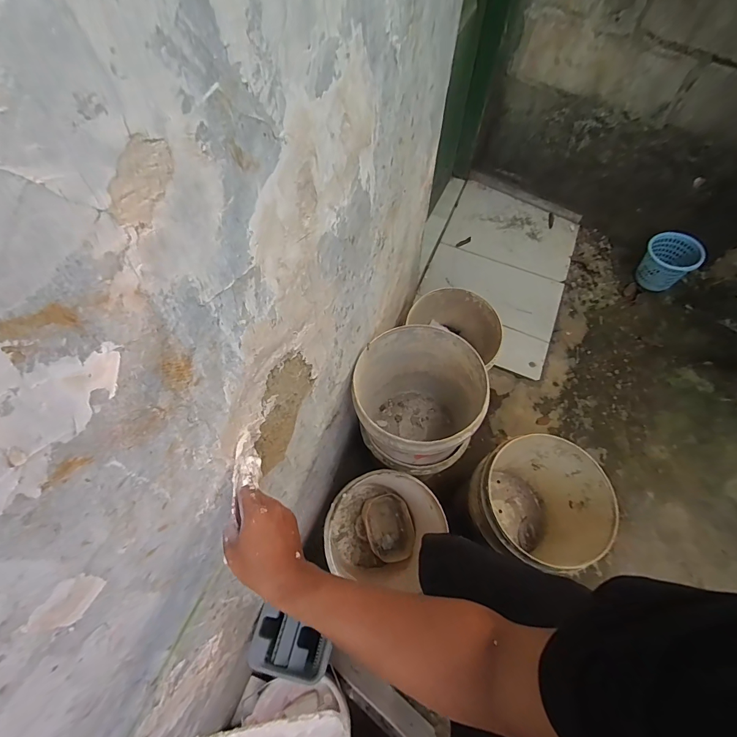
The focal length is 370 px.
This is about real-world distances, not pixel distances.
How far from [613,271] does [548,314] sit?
1.658 ft

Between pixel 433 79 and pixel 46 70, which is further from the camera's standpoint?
pixel 433 79

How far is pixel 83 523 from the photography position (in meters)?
0.265

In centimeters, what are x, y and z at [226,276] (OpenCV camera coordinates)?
(-12.0, -7.7, 31.3)

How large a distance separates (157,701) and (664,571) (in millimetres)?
1595

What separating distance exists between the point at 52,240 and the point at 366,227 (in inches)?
19.99

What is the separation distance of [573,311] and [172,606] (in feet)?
6.114

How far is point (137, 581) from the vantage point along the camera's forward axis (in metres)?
0.360

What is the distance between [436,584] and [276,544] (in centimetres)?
37.7

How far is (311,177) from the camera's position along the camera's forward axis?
0.388 m

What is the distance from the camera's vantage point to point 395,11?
0.435 metres

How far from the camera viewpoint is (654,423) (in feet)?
5.090

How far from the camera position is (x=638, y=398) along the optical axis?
1.585 metres

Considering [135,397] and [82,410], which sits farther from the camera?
[135,397]

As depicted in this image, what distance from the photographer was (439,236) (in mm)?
1889

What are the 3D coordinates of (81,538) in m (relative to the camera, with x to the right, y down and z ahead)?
(-0.205, 0.122, 0.266)

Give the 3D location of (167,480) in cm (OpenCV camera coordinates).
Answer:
(-18.6, 10.3, 34.4)

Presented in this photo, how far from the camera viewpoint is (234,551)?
0.415 m

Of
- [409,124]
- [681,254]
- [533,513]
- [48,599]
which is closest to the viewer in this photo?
[48,599]

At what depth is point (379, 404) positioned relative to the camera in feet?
4.048

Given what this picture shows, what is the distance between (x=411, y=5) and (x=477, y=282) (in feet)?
4.691

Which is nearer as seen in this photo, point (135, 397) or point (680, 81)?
point (135, 397)

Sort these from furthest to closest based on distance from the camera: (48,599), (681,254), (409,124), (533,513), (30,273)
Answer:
(681,254) → (533,513) → (409,124) → (48,599) → (30,273)
